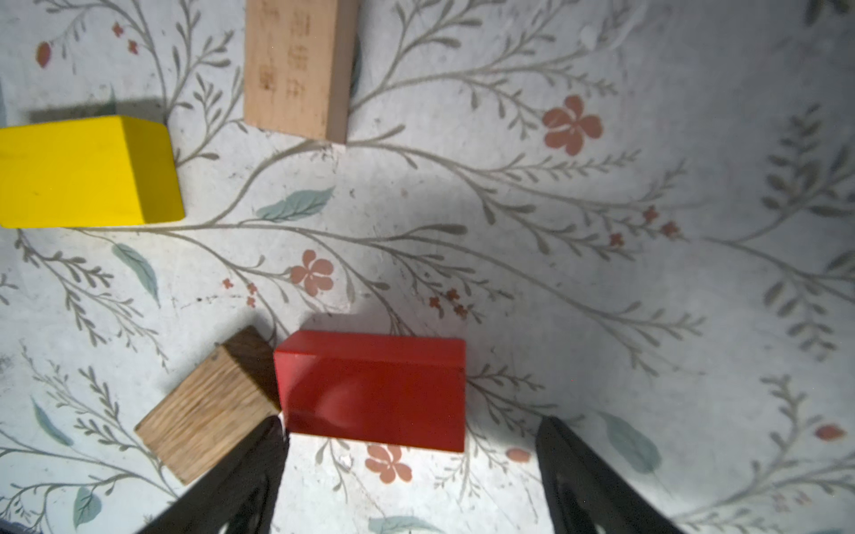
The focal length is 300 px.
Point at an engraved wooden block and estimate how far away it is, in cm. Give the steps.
Location: (301, 34)
Edges: (245, 68), (351, 71)
Apparent size = √((351 − 245)² + (71 − 68)²) = 106 px
Real size ≈ 2.7 cm
Distance = focal length × real size ÷ apparent size = 300 × 2.7 ÷ 106 = 7.6 cm
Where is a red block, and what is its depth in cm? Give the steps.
Location: (363, 386)
Edges: (278, 385), (464, 396)
Apparent size = √((464 − 278)² + (396 − 385)²) = 186 px
Real size ≈ 5.9 cm
Distance = focal length × real size ÷ apparent size = 300 × 5.9 ÷ 186 = 9.5 cm
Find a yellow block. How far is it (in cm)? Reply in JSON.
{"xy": [87, 171], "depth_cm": 9.1}
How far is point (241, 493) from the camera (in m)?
0.07
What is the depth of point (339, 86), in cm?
8.0
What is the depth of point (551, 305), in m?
0.09
